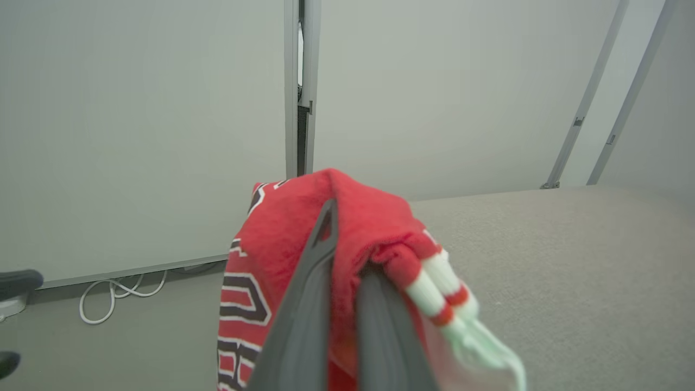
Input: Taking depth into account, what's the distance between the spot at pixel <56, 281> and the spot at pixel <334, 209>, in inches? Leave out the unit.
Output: 35.0
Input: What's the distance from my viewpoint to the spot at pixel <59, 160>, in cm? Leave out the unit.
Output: 51.0
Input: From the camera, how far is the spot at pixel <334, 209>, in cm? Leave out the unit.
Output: 9.0
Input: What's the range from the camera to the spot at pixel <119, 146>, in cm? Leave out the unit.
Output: 54.0
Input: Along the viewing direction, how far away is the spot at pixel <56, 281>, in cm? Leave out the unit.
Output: 60.6
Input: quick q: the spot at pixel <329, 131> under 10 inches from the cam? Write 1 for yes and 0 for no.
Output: 0
